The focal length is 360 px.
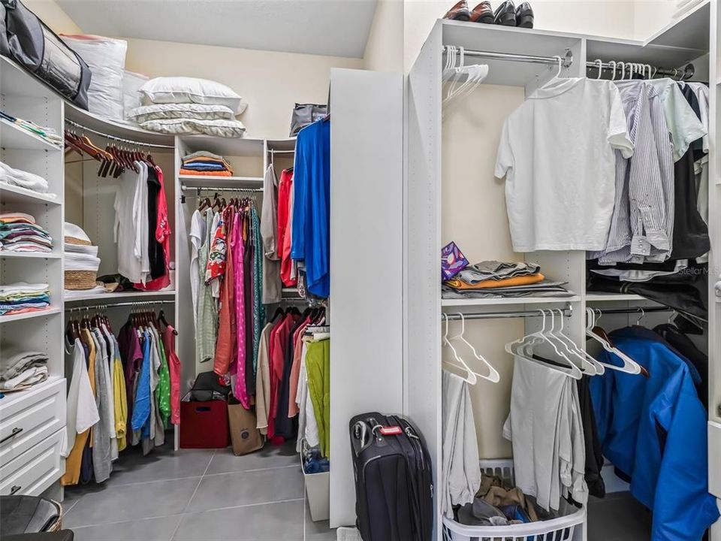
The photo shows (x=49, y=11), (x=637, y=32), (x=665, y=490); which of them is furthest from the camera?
(x=49, y=11)

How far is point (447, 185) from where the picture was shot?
1644 mm

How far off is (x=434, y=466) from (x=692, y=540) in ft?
3.12

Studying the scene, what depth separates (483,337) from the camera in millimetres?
1695

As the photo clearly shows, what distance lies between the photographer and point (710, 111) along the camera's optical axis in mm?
1323

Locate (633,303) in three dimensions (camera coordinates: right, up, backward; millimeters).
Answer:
(1424, -170, -1883)

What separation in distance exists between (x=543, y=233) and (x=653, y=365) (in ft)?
2.47

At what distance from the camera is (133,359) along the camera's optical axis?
2.20 metres

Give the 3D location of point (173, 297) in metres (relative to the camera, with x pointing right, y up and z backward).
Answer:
(-1.34, -0.19, -2.59)

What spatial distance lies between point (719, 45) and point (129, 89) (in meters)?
3.11

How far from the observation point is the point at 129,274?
2.27 metres

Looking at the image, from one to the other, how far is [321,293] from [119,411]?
4.74 feet

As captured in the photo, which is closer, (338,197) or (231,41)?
(338,197)

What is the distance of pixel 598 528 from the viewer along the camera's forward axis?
1.64 metres

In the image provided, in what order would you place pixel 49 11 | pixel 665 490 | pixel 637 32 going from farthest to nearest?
1. pixel 49 11
2. pixel 637 32
3. pixel 665 490

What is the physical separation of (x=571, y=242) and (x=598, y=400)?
34.1 inches

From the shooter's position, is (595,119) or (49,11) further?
(49,11)

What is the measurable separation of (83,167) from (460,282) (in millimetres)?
2727

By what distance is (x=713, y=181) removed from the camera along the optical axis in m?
1.32

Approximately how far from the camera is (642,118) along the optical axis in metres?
1.38

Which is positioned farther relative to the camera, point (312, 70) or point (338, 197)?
point (312, 70)

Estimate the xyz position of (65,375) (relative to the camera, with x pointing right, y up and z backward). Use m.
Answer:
(-1.67, -0.59, -2.05)

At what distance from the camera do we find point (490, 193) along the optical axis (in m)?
1.66
